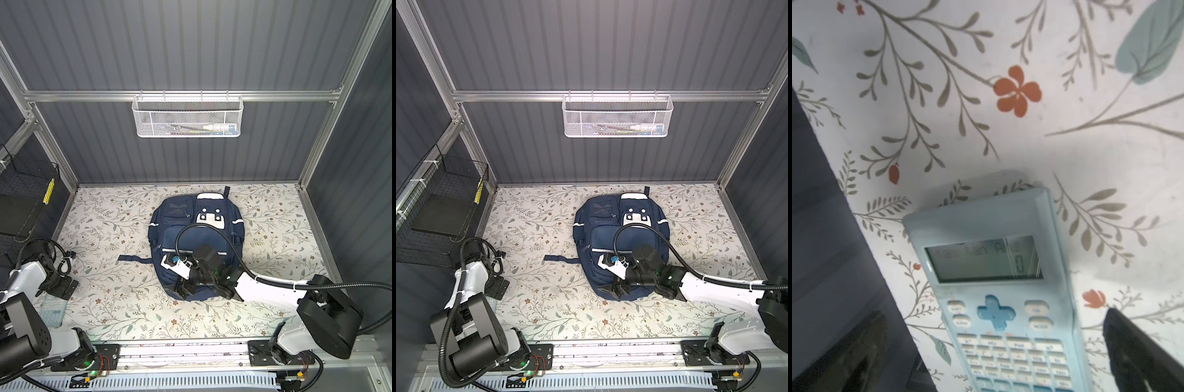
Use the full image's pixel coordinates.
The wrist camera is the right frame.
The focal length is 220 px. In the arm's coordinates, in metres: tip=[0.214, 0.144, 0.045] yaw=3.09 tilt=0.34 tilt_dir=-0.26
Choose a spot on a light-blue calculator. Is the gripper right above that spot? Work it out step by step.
Light-blue calculator: at (998, 288)
Where the gripper would land: (1004, 287)
Offset right in the picture ~ -0.004 m
Offset up in the picture ~ -0.002 m
Picture right, in the arm's axes = (cos(yaw), sin(yaw)) = (cos(3.09), sin(3.09)) = (-0.999, 0.052)
Picture up, in the arm's axes = (-sin(yaw), cos(yaw)) = (-0.052, -0.999)
Move = offset right * picture right + offset up * picture up = -0.004 * (-0.999, 0.052) + (-0.002) * (-0.052, -0.999) = (0.004, 0.002) m
Goal = tip + move = (0.214, 0.144) + (0.004, 0.002) = (0.218, 0.146) m
Length of the move = sqrt(0.004**2 + 0.002**2) = 0.004 m
Lined up (within 0.02 m)? 0.004 < 0.02, so yes
